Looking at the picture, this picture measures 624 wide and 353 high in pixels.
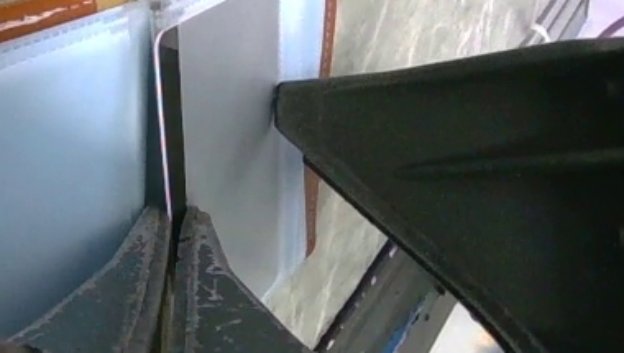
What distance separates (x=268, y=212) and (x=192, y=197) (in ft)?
0.144

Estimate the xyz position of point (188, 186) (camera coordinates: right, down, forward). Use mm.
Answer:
(-28, 2, 157)

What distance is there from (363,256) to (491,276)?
0.147 meters

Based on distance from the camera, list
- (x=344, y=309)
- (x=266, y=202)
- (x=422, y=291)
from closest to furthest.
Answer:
1. (x=266, y=202)
2. (x=344, y=309)
3. (x=422, y=291)

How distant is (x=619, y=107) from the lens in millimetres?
152

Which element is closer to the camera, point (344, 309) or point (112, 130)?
point (112, 130)

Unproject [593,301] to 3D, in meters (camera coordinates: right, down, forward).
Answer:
(0.055, 0.024, 0.150)

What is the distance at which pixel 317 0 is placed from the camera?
19.4 cm

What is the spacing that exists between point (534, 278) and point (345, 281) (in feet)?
0.458

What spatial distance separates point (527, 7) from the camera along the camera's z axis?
464mm

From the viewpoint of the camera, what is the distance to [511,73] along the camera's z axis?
0.517ft

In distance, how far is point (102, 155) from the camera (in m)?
0.130

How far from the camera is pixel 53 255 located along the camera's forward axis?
0.124 meters

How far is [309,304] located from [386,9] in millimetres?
109

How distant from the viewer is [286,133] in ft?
0.580

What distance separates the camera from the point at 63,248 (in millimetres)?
126

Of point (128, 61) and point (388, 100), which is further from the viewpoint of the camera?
point (388, 100)

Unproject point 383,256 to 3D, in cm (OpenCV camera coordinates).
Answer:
(3.0, 3.6, 32.8)

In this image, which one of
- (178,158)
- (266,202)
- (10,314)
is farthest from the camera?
(266,202)

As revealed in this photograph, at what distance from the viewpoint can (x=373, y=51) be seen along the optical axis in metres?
0.252

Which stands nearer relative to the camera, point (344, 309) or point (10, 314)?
point (10, 314)

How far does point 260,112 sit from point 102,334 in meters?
0.106
